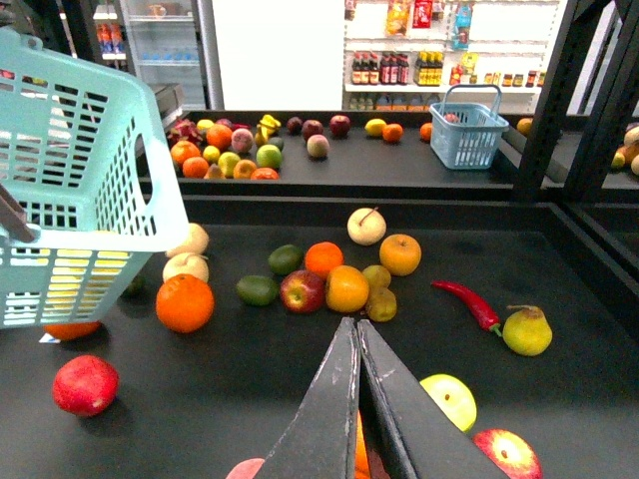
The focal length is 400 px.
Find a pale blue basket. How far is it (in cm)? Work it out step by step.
Pixel: (74, 115)
Edges: (93, 64), (93, 320)
Size in pixels = 320 - 64 = 256 px
Physical size ≈ 29.5 cm
Depth = focal length × physical size / size in pixels = 400 × 29.5 / 256 = 46.1 cm
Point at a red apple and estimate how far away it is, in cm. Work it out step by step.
Pixel: (303, 286)
Edges: (280, 291), (323, 291)
Size in pixels = 323 - 280 = 43 px
Physical size ≈ 7.8 cm
Depth = focal length × physical size / size in pixels = 400 × 7.8 / 43 = 72.6 cm
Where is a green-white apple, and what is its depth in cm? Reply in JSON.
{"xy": [451, 394], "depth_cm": 50.5}
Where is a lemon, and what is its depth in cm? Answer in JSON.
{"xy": [375, 125], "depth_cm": 165.7}
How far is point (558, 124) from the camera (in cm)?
90.0
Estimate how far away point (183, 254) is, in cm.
76.6
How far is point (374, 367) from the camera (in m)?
0.079
